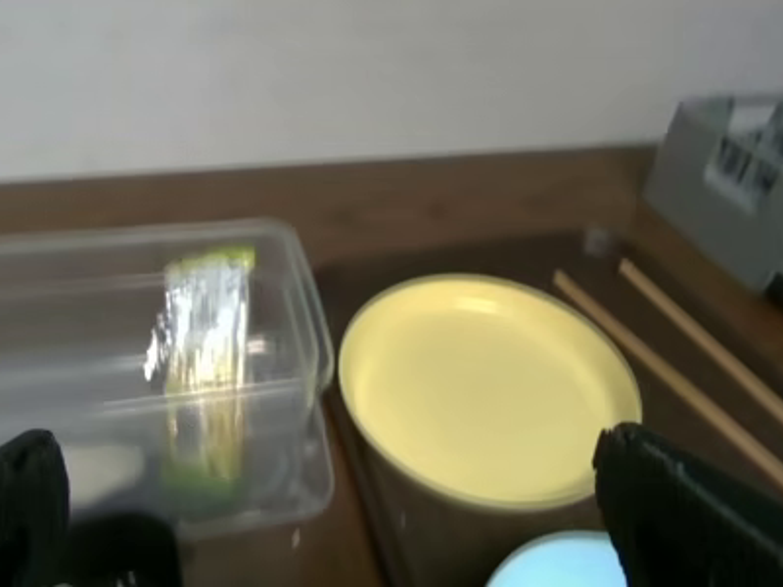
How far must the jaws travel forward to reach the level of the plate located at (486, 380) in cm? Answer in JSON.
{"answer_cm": 26.1}
